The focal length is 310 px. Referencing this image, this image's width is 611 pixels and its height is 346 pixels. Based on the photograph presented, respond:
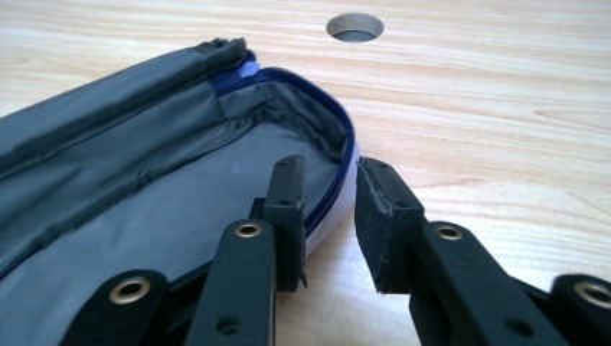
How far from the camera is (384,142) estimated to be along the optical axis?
195 mm

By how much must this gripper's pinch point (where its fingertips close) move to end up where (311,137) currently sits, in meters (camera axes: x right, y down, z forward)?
(-0.004, -0.029, 0.089)

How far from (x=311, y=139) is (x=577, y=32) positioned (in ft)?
0.79

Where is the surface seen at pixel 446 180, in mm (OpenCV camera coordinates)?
(80, 5, 176)

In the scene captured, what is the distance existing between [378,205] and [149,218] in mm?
140

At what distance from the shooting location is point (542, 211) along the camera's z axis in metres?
0.16

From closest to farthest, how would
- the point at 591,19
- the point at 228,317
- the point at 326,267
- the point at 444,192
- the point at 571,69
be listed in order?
the point at 228,317 → the point at 326,267 → the point at 444,192 → the point at 571,69 → the point at 591,19

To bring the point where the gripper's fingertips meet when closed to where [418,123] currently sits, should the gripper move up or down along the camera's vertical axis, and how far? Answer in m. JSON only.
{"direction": "up", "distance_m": 0.039}

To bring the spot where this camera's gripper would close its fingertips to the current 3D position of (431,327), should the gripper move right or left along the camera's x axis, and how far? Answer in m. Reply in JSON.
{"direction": "right", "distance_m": 0.018}

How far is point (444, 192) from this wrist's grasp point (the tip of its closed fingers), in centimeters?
9.0

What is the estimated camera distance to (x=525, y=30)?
0.26 meters

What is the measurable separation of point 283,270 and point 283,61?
0.677 feet

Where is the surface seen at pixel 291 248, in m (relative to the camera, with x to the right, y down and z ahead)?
(-0.003, 0.019, 0.079)

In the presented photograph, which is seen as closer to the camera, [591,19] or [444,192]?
[444,192]

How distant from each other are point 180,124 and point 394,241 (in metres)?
0.15

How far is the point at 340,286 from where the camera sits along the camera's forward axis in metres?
0.14

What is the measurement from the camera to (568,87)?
0.22m

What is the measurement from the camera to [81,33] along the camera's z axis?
295 mm

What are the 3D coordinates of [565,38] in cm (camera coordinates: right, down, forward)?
(21.0, -10.8, 25.0)

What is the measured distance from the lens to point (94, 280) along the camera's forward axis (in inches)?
5.82

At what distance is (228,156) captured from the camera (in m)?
0.20

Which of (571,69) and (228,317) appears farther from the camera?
(571,69)

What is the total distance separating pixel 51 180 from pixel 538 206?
0.830 ft

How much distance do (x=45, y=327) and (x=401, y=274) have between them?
14.6 cm

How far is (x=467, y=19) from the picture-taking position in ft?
0.90

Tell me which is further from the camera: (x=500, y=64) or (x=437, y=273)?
(x=500, y=64)

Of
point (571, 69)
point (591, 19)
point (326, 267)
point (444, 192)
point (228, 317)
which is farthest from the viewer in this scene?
point (591, 19)
